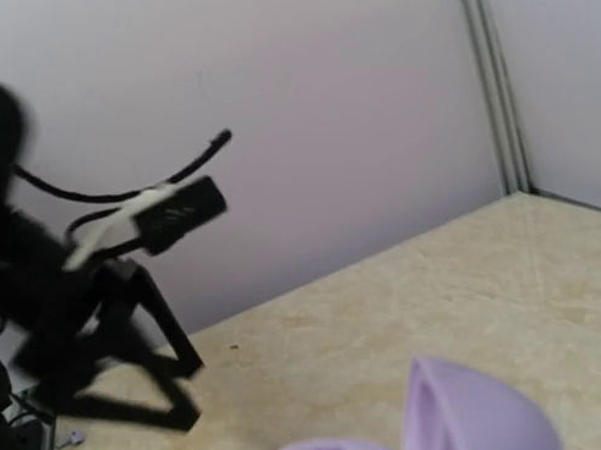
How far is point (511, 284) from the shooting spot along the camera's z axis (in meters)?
0.647

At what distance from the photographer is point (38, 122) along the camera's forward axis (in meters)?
0.723

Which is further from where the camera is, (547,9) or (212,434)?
(547,9)

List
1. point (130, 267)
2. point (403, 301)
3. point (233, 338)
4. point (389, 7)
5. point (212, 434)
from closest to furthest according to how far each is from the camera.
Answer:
point (130, 267) → point (212, 434) → point (403, 301) → point (233, 338) → point (389, 7)

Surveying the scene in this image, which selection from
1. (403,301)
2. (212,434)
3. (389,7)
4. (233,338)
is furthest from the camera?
(389,7)

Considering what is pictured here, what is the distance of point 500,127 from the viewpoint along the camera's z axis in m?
0.920

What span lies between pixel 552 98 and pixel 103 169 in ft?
1.986

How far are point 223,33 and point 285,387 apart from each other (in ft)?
1.464

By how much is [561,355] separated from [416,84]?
1.619 feet

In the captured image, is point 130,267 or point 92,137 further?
point 92,137

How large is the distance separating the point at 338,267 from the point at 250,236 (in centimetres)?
13.9

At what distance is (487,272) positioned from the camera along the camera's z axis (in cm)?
69.2

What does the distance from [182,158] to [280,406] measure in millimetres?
361

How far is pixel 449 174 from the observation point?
0.924 m

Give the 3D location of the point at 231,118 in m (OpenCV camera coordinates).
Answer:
(-0.089, -0.138, 0.800)

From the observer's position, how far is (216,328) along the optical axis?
0.782 meters

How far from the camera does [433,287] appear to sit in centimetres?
69.8

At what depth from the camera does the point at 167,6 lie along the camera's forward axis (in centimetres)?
74.5

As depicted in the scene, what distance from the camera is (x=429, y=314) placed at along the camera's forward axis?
0.644 meters

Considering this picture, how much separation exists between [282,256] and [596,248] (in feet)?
1.345

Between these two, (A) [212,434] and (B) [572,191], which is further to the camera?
(B) [572,191]

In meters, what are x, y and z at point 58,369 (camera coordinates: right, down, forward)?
(-0.129, 0.076, 0.315)

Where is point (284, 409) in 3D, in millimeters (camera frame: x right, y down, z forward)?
(-15, 170, 563)
